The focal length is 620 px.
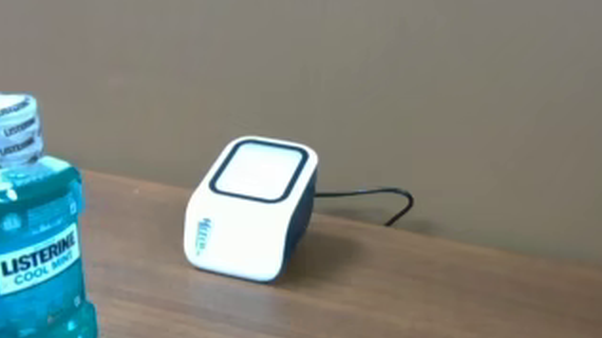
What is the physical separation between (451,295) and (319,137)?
231mm

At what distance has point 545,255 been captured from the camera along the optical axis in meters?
0.619

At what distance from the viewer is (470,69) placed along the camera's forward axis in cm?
59.4

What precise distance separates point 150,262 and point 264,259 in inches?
4.14

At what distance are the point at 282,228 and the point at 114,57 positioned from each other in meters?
0.333

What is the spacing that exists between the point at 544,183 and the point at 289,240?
0.270 metres

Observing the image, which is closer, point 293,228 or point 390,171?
point 293,228

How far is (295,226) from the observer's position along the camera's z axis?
52.3cm

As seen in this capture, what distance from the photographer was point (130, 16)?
2.278ft

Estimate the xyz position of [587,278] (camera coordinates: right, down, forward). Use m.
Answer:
(0.274, 0.103, 0.561)

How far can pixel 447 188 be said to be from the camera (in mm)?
633

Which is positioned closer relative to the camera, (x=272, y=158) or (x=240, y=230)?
(x=240, y=230)

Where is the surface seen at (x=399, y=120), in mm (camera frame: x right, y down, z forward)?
(101, -48, 630)

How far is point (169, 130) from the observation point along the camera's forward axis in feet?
2.361

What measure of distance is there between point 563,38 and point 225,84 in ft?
1.126

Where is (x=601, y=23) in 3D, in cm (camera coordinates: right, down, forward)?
(26.8, -12.9, 54.5)

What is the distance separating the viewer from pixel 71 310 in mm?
385

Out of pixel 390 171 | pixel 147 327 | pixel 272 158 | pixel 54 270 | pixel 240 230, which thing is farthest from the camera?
pixel 390 171

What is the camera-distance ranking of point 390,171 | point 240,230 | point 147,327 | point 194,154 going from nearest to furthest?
point 147,327 → point 240,230 → point 390,171 → point 194,154

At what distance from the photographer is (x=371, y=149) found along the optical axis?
64.8 cm

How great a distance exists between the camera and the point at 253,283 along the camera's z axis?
51.6cm

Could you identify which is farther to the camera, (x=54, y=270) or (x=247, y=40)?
(x=247, y=40)

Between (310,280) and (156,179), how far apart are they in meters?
0.293
